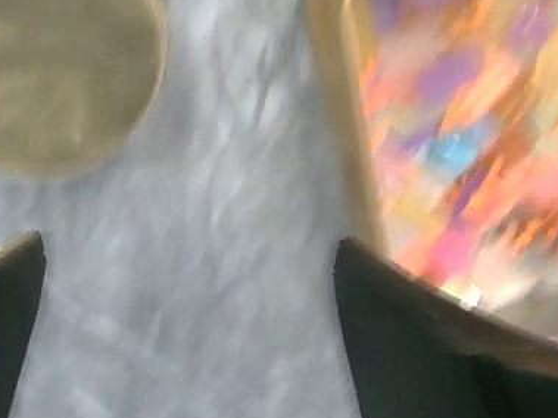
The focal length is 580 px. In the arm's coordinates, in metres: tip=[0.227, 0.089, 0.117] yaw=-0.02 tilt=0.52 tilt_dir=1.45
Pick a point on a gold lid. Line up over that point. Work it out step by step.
Gold lid: at (25, 11)
Where the gripper would land: (181, 129)
Offset right in the picture ≈ -0.045 m
Offset up in the picture ≈ 0.056 m
Picture right, in the arm's axes = (cos(yaw), sin(yaw)) = (cos(-0.02), sin(-0.02)) = (1.000, -0.020)
Picture up, in the arm's axes = (-sin(yaw), cos(yaw)) = (0.020, 1.000)
Move = offset right * picture right + offset up * picture up = -0.045 * (1.000, -0.020) + 0.056 * (0.020, 1.000) = (-0.044, 0.057) m
Target = tip + move = (0.227, 0.089) + (-0.044, 0.057) = (0.183, 0.146) m
Distance to move = sqrt((-0.044)^2 + 0.057^2) = 0.072 m
Lined up before moving (within 0.02 m)? 0.072 >= 0.02, so no
